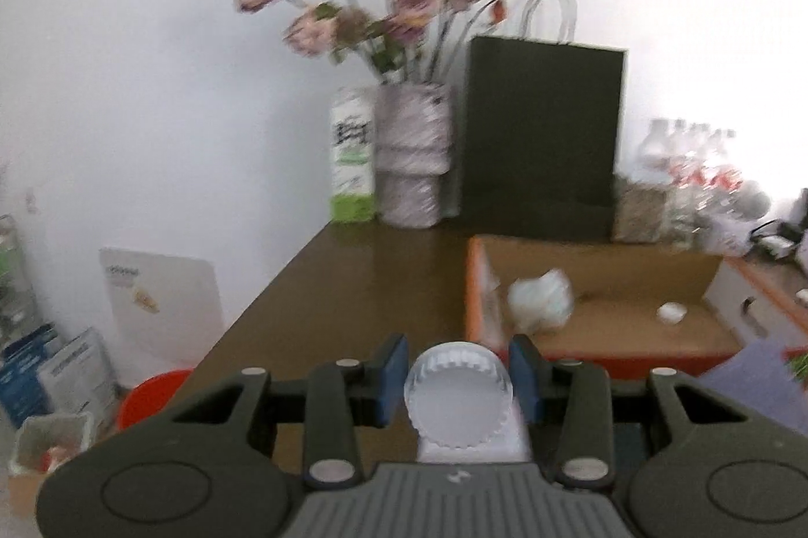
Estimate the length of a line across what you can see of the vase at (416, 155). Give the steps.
Actual size: about 12.7 cm
Edges: (375, 155), (450, 155)
Apparent size = 450 - 375 = 75 px
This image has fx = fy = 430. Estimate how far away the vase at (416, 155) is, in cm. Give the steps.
Distance = focal length * actual size / apparent size = 430 * 12.7 / 75 = 72.8 cm
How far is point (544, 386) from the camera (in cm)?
10.1
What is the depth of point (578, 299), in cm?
51.5
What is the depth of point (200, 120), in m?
0.80
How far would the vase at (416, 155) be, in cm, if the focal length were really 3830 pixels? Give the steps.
Distance = focal length * actual size / apparent size = 3830 * 12.7 / 75 = 648.5 cm
